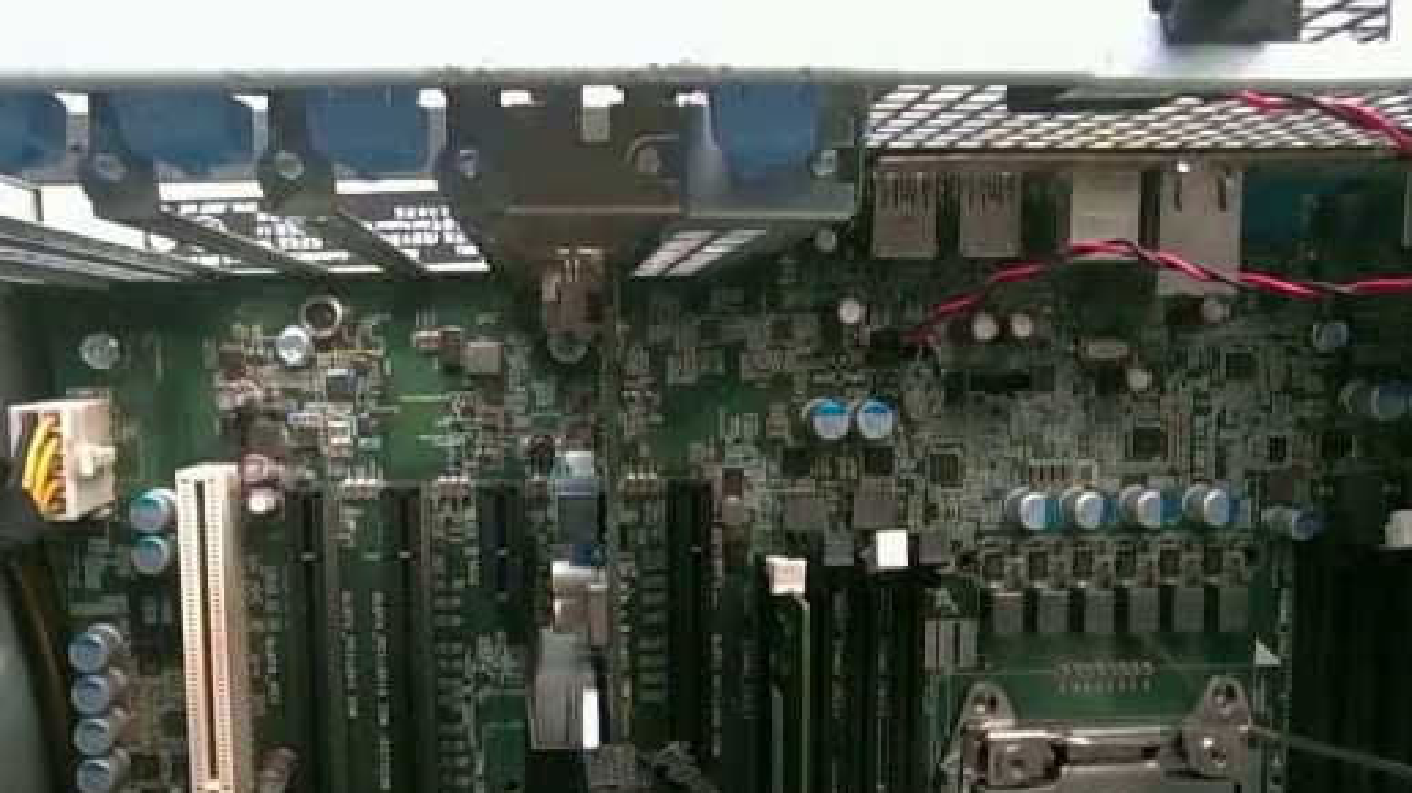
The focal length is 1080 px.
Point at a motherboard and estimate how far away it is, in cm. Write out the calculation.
Pixel: (929, 597)
Edge pixels: (67, 542), (1292, 594)
Span in the image = √((1292 − 67)² + (594 − 542)²) = 1226 px
Real span ≈ 27.5 cm
Distance from the camera = focal length × real span / span in the image = 1080 × 27.5 / 1226 = 24.2 cm
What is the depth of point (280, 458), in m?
0.23
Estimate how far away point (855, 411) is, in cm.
23.2
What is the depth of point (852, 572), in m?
0.23
